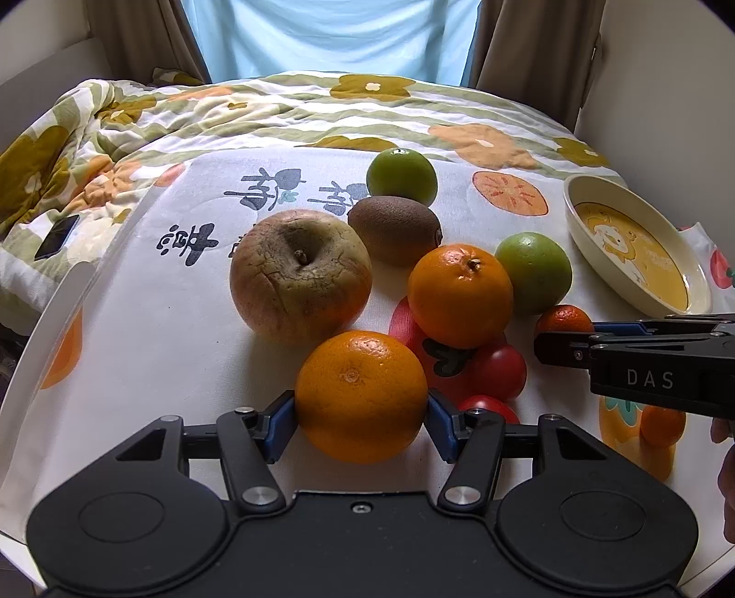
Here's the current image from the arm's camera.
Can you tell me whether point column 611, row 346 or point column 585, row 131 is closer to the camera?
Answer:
point column 611, row 346
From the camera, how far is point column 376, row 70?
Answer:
approx. 124.7 cm
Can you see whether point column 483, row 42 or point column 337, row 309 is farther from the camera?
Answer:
point column 483, row 42
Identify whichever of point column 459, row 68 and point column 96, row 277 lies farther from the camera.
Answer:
point column 459, row 68
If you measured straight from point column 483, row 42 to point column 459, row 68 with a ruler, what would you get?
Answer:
approx. 20.7 cm
